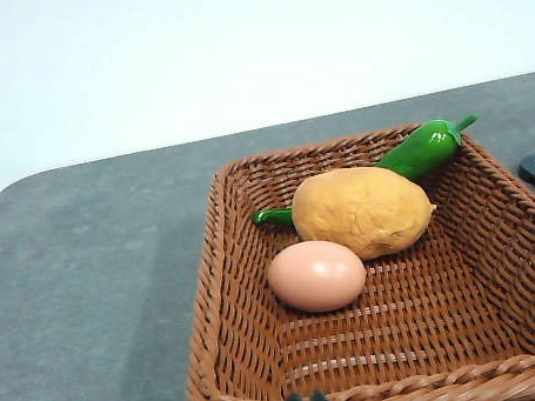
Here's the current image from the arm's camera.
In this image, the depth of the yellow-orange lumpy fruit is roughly 33.9 centimetres.
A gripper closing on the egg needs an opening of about 5.9 centimetres.
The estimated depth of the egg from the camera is 31.0 centimetres.
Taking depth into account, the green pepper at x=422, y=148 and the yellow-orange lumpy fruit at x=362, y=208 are 8.5 centimetres apart.
